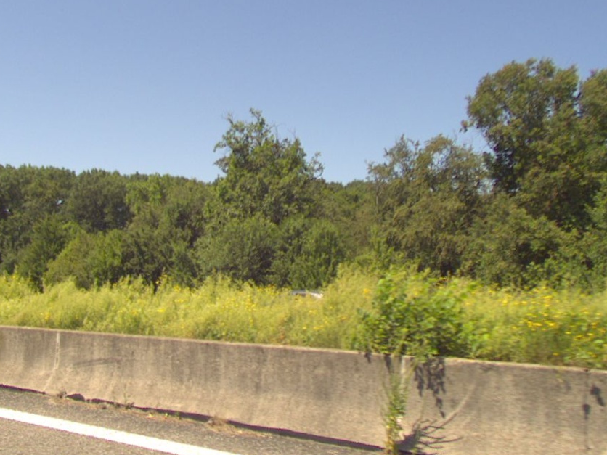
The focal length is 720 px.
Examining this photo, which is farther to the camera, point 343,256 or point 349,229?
point 349,229

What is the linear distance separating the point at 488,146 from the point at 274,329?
50128 millimetres

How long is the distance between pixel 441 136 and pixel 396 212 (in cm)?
696

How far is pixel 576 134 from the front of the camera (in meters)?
46.3

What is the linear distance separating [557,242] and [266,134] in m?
27.1

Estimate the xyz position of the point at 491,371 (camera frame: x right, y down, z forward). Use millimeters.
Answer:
(1406, 1080, 5775)

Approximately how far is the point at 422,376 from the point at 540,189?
4553 centimetres

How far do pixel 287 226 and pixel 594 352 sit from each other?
147 ft

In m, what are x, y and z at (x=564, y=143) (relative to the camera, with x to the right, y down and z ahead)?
(15.02, -4.72, 45.76)

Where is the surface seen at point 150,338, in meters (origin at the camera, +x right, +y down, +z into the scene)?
(-1.68, 1.18, 7.74)

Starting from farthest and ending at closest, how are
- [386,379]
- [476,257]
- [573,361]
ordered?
[476,257]
[386,379]
[573,361]

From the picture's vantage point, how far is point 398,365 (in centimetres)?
615

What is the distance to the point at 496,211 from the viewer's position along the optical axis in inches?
1912

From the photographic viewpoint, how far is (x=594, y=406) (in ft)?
17.6

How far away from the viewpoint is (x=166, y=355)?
7484mm

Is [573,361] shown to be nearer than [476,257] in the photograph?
Yes

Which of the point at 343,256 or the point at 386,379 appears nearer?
the point at 386,379

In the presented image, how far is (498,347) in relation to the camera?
5.94 metres

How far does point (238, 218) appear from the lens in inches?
2094

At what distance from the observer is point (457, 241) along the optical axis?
50.8 m

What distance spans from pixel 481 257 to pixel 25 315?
42084mm

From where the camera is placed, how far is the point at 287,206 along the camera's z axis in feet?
179

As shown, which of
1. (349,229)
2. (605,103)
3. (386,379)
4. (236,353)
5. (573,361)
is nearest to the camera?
(573,361)
